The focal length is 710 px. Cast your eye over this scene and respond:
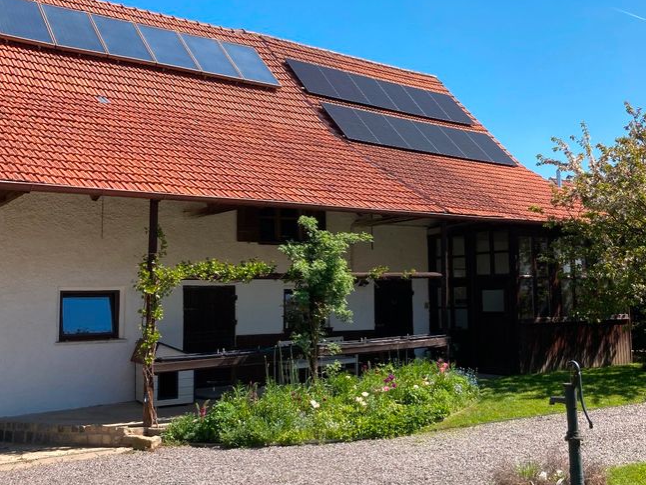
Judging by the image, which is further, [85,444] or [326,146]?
[326,146]

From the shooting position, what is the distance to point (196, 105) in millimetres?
13439

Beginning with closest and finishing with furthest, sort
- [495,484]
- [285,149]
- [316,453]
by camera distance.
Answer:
[495,484], [316,453], [285,149]

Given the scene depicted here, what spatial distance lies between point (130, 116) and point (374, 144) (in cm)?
534

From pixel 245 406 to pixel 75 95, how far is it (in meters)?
5.97

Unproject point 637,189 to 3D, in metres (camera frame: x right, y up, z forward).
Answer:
(6.23, 1.05, 13.55)

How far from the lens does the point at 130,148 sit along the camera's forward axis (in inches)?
431

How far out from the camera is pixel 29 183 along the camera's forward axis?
900cm

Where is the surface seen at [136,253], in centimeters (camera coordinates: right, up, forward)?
(-312, -18, 1222)

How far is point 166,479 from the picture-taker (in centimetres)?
760

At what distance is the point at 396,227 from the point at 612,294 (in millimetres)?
4802

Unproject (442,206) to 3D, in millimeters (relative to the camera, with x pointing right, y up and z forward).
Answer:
(2236, 671, 13048)

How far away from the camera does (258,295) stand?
1355 cm

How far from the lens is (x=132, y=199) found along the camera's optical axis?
12259 mm

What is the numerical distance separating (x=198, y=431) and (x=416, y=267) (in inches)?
302

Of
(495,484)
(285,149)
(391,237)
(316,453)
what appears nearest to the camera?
(495,484)

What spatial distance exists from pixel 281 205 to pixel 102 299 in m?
3.57

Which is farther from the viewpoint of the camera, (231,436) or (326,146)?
(326,146)

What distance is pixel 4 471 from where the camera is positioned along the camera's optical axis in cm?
840

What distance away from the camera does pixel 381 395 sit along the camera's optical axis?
10.4 meters

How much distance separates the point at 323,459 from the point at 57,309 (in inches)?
215

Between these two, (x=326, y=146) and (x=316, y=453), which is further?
(x=326, y=146)

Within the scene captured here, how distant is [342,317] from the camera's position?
12320 millimetres
